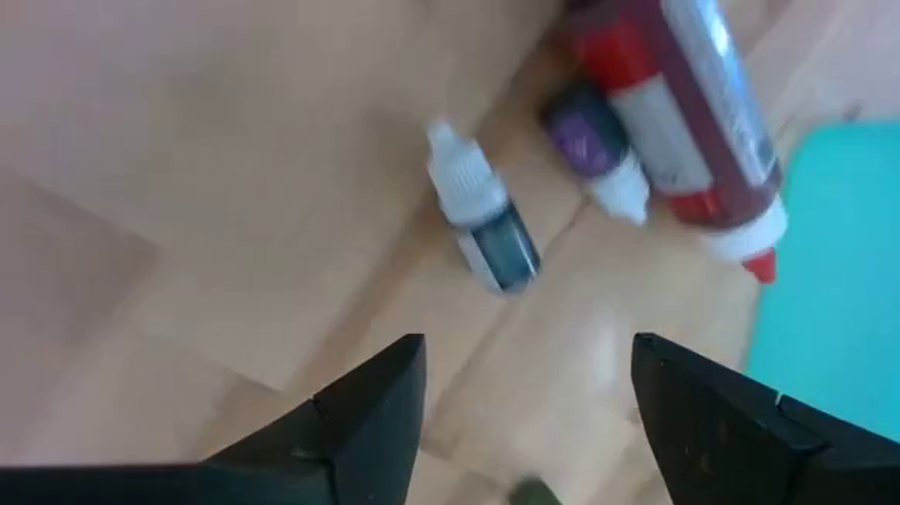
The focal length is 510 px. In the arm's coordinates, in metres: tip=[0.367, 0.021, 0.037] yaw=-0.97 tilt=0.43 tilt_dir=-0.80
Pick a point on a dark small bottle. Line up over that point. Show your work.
Dark small bottle: pixel (486, 232)
Going straight down, the gripper lands at: (459, 294)
Offset right in the picture ≈ 0.001 m
Offset up in the picture ≈ 0.022 m
Picture right, in the arm's axes = (cos(yaw), sin(yaw)) = (cos(-0.97), sin(-0.97)) = (0.565, -0.825)
Picture up, in the arm's axes = (-sin(yaw), cos(yaw)) = (0.825, 0.565)
Move = offset right · picture right + offset up · picture up = 0.001 · (0.565, -0.825) + 0.022 · (0.825, 0.565) = (0.019, 0.012) m
Goal = tip + move = (0.367, 0.021) + (0.019, 0.012) = (0.386, 0.033) m
Distance to move = √(0.019² + 0.012²) = 0.022 m
Lined up already (within 0.02 m)? 0.022 ≥ 0.02, so no
